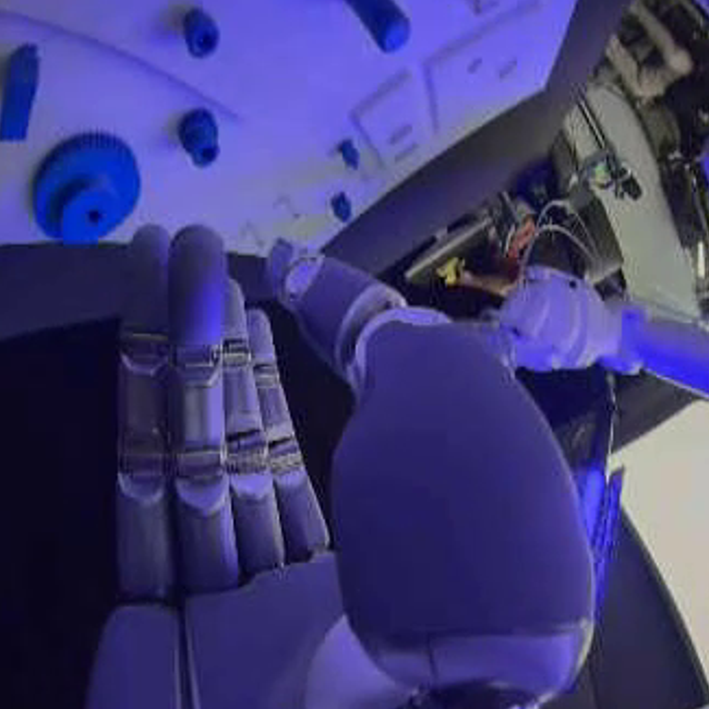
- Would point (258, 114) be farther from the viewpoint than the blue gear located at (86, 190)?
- Yep
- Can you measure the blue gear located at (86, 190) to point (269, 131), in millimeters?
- Approx. 118 millimeters
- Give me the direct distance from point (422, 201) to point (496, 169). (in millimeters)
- Approx. 163 millimeters
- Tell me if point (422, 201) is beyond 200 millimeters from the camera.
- Yep
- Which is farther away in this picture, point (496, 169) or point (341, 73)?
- Point (496, 169)
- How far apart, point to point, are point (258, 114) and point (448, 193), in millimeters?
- Approx. 397 millimeters
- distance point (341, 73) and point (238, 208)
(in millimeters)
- Approx. 122 millimeters
